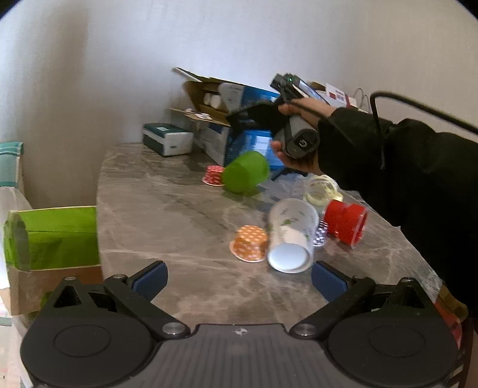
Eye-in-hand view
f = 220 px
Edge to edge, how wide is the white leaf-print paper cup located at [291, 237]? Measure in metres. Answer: 0.058 m
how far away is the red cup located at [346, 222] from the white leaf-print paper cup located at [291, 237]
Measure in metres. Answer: 0.134 m
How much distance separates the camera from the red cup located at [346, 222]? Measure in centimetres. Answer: 32.6 cm
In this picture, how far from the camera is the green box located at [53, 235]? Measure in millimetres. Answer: 256 mm
